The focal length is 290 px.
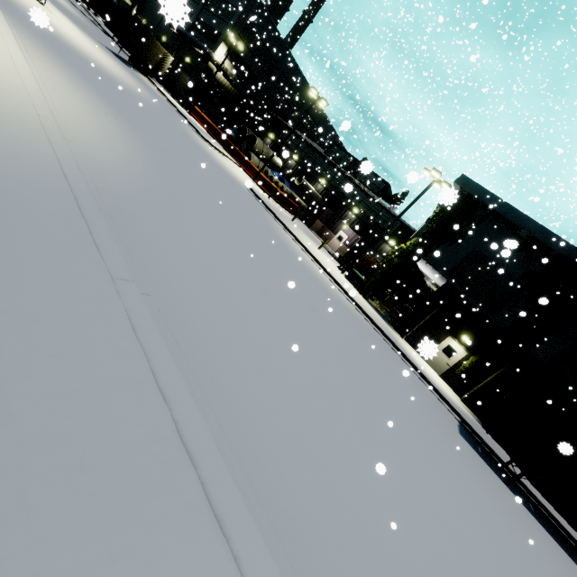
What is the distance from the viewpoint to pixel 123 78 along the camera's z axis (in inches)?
810

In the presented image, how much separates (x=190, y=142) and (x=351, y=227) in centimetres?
1932

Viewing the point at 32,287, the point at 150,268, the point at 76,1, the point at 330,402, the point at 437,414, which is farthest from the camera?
the point at 76,1

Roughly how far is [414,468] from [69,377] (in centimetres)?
745

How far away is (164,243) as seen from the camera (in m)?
6.39

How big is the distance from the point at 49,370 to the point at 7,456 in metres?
0.74

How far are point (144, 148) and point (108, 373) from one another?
10.9m

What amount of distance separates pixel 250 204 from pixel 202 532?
59.6 feet

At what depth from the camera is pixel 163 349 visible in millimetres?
3605

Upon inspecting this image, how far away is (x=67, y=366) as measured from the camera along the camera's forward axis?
8.75ft

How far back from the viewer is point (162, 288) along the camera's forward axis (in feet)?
16.8

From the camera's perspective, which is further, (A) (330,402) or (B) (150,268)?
(A) (330,402)

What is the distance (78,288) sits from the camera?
342 centimetres

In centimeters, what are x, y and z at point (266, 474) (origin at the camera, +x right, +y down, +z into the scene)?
(-28, 239, 370)

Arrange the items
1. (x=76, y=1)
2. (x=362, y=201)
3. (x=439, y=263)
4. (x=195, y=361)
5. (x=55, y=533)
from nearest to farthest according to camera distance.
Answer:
(x=55, y=533) → (x=195, y=361) → (x=439, y=263) → (x=362, y=201) → (x=76, y=1)

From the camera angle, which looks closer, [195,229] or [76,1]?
[195,229]

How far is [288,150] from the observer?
39562mm

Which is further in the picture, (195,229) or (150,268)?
(195,229)

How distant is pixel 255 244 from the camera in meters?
12.0

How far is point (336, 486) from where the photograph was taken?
14.6ft

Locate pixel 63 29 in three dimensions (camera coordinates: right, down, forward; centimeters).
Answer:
(-1408, -1623, 1806)

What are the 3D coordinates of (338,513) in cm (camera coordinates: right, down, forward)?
(71, 318, 407)

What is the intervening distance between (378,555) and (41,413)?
4.54 meters
